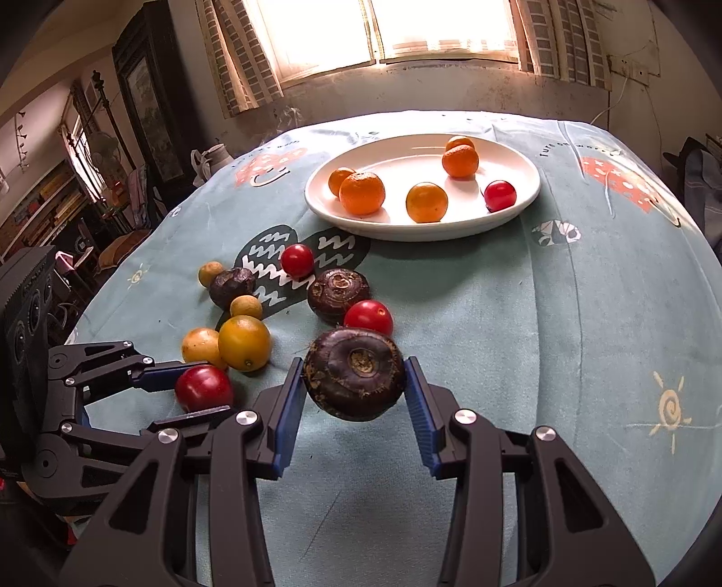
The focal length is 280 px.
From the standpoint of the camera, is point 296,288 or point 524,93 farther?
point 524,93

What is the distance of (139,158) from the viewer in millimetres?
1362

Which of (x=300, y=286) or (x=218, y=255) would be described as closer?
(x=300, y=286)

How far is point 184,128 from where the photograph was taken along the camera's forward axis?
1.15m

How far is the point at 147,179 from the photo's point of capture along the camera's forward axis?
1385 mm

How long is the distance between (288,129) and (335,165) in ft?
3.11

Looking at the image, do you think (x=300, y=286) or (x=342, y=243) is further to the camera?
(x=342, y=243)

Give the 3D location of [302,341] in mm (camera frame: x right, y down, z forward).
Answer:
(-40, 34, 194)

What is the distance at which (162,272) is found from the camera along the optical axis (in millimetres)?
314

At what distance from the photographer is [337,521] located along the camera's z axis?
103mm

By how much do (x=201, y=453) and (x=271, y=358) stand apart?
0.13 metres

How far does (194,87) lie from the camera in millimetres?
1070

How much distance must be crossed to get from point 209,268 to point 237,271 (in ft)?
0.14

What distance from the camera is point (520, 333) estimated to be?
142 millimetres

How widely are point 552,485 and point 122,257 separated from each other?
207.9 cm

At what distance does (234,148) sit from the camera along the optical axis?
1.35 meters

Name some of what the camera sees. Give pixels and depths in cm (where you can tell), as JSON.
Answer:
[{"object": "white plate", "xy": [519, 163], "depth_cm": 25.2}, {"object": "cherry tomato", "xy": [500, 195], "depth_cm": 21.1}, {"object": "dark brown water chestnut", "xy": [354, 379]}, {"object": "teal patterned cloth", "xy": [564, 325], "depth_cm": 13.6}]

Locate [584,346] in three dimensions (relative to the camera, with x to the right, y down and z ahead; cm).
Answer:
(13.6, 3.1, 12.3)
